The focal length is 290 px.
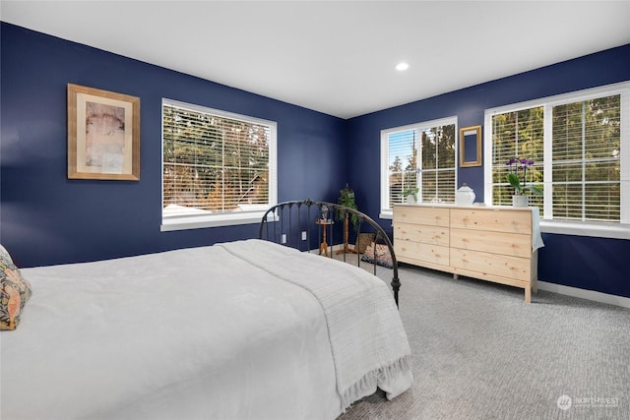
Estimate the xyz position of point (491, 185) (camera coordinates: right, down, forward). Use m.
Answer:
(2.35, -0.33, 3.89)

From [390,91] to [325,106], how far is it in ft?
3.76

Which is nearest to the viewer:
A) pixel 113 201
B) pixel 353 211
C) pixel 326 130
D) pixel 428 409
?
pixel 428 409

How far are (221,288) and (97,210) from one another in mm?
2367

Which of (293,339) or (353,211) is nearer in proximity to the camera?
(293,339)

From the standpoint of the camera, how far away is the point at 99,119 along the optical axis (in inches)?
116

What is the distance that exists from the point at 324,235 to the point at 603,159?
366cm

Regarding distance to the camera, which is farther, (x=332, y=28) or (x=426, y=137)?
(x=426, y=137)

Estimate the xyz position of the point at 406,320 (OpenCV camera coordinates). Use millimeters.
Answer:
(811, 982, 2598)

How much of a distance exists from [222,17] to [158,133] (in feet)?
5.17

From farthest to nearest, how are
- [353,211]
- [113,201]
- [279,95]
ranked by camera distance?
[279,95], [113,201], [353,211]

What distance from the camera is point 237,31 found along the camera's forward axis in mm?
2621

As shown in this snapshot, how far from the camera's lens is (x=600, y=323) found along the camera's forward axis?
8.32ft

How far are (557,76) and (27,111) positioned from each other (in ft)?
17.7

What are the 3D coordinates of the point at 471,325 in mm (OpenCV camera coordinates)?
(1334, 984, 2494)

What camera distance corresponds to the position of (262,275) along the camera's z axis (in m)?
1.63

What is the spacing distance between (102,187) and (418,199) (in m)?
4.07

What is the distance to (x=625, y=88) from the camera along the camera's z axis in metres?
2.94

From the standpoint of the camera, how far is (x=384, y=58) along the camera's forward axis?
3.13 meters

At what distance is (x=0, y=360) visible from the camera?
0.80 m

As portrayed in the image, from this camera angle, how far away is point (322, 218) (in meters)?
5.12

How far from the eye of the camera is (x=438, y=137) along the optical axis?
4.46 m

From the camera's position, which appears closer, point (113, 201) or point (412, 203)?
point (113, 201)
